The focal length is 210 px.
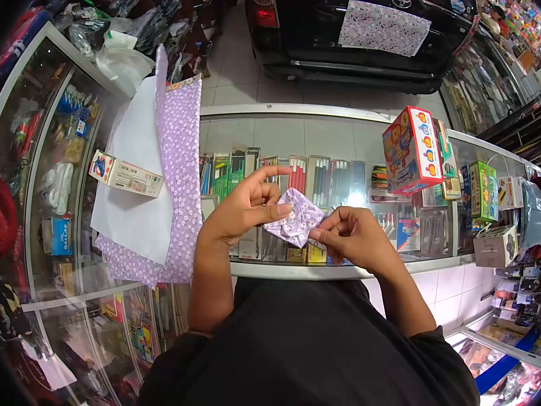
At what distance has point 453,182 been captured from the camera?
0.36 m

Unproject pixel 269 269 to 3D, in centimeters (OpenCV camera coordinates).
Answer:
(-0.3, 12.6, 38.0)

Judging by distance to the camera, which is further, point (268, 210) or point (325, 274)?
point (325, 274)

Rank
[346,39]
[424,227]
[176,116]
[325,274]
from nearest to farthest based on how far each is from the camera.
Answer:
[325,274], [176,116], [424,227], [346,39]

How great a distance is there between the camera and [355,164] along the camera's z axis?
59.7 cm

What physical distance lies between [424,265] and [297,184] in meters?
0.42

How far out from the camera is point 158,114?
360 millimetres

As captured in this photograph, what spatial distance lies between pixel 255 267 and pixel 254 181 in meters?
0.17

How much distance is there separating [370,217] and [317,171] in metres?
0.38

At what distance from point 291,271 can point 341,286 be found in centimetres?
10.2

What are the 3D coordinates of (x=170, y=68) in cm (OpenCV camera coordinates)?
(-62.8, -81.1, 96.4)

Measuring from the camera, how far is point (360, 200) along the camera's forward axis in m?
0.57

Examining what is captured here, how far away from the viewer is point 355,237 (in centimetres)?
26.0

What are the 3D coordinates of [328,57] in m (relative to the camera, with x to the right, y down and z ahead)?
(0.542, -1.400, 1.582)

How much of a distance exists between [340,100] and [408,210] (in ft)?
4.21

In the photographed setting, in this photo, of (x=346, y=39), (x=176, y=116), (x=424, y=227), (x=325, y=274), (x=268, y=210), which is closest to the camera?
(x=268, y=210)

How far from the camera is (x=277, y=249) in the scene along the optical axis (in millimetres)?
598

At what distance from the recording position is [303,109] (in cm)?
43.2

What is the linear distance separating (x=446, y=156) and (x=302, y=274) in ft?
1.25

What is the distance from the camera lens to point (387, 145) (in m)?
0.39

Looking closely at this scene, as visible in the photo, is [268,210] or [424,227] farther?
[424,227]

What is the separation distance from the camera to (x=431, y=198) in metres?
0.53

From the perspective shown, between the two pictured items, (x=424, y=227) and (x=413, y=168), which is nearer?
(x=413, y=168)
